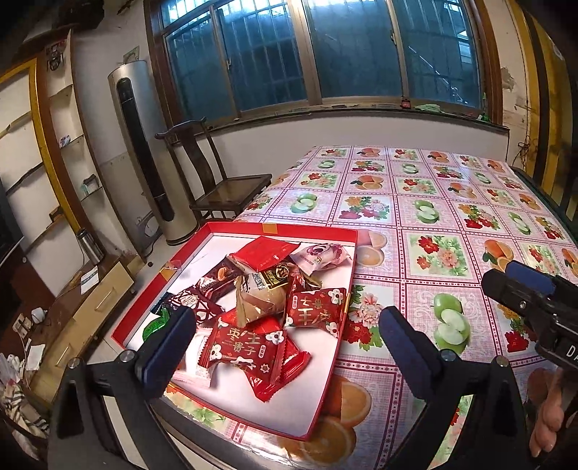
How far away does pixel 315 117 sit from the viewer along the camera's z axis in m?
1.287

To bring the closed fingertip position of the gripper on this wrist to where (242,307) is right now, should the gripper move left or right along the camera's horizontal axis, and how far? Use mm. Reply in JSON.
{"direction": "left", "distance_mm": 45}

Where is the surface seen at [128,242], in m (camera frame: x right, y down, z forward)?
(-1.425, -0.006, 1.617)

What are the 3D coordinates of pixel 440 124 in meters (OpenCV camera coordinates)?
(0.954, -0.743, 0.993)

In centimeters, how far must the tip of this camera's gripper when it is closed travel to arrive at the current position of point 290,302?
7.8

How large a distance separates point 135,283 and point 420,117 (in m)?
2.444

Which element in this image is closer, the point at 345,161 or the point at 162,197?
the point at 345,161

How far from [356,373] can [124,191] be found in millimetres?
2172

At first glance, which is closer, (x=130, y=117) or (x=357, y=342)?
(x=357, y=342)

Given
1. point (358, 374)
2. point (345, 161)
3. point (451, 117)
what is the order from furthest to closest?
point (451, 117) > point (345, 161) > point (358, 374)

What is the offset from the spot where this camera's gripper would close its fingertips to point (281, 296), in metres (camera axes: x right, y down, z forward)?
(-0.006, 0.017, 0.083)

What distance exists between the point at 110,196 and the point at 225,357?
1910mm

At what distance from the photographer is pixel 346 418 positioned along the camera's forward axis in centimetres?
13.9

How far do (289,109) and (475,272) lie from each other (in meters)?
1.543

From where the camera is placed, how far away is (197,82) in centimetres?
147.8

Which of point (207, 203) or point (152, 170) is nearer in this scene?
point (207, 203)

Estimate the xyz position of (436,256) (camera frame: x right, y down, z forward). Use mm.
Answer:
(217, 20, 273)

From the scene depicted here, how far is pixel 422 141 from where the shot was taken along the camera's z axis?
111.1 cm

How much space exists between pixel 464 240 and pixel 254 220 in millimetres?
382

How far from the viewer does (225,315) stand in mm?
226

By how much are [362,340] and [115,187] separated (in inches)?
83.85

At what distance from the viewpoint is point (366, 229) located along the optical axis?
13.90 inches

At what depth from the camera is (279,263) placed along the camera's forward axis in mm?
251

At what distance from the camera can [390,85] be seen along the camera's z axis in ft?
3.483

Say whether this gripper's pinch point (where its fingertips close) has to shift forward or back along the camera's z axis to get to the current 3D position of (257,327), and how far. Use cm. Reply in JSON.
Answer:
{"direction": "forward", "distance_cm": 6.7}

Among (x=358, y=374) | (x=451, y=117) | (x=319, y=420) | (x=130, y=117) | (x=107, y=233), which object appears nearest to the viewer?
(x=319, y=420)

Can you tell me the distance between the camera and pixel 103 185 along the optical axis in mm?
1287
